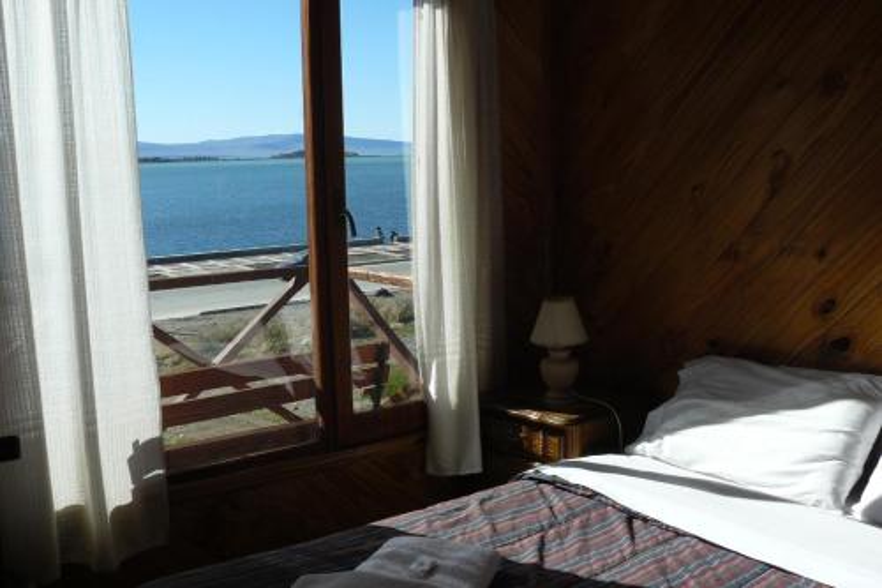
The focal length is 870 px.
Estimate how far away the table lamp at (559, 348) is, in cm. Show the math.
Edges: (546, 298), (573, 397)
Actual span ≈ 37.3 cm
Span in the image = √((573 − 546)² + (397 − 298)²) = 103 px
Depth = focal length × actual span / span in the image = 870 × 37.3 / 103 = 315.1 cm
